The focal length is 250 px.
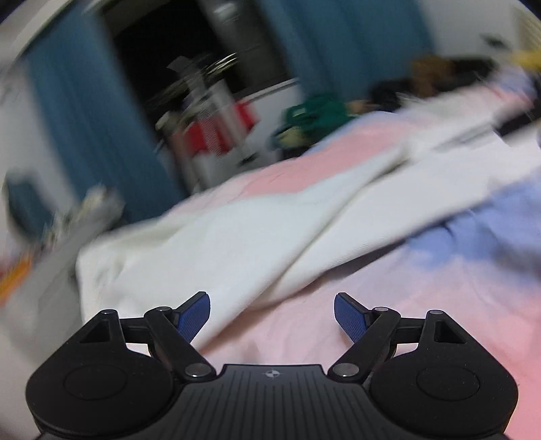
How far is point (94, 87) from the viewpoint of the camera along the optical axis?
1.31 m

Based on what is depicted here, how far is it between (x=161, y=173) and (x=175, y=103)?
946 mm

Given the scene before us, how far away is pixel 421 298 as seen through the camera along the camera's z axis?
198mm

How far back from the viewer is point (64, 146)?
143.9 centimetres

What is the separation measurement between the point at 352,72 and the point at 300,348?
1.97 m

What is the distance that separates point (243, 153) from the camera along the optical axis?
1.20 metres

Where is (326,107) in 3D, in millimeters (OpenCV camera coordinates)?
(331, -769, 1362)

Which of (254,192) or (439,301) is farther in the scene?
(254,192)

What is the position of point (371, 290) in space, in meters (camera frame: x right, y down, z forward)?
(0.099, 0.054, 0.233)

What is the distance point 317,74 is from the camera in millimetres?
1524

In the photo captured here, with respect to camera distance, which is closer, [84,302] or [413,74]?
[84,302]

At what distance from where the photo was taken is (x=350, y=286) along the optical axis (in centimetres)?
24.8

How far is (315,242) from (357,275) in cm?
6.0

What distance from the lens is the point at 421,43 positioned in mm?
1431

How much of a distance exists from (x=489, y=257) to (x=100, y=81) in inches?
86.87

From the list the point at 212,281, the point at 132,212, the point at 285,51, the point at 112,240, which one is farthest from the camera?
the point at 132,212

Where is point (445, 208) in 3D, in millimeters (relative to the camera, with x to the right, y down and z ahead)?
(186, -29, 224)

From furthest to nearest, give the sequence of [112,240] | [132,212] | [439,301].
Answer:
[132,212] > [112,240] > [439,301]

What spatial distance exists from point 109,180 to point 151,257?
1816 mm

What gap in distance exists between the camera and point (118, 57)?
1.43 metres

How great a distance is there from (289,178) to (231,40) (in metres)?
1.72

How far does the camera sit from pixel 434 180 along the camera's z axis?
0.852ft

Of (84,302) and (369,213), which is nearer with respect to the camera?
(369,213)
